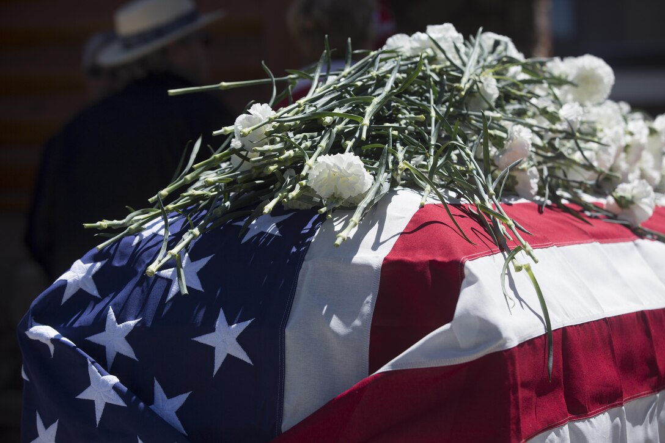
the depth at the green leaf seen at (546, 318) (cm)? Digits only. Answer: 125.4
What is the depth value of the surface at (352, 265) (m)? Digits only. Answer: 1.302
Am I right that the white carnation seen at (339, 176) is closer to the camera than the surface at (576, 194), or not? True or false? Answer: True
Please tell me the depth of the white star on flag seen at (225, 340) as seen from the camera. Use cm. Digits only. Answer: 131.2
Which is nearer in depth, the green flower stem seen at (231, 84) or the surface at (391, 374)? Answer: surface at (391, 374)
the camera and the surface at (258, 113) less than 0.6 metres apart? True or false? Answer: False
